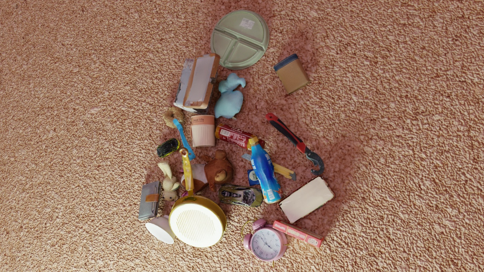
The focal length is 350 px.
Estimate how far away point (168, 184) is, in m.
1.212
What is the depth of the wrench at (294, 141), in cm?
114.5
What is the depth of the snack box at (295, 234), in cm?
108.1
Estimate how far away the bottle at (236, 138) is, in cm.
119.3
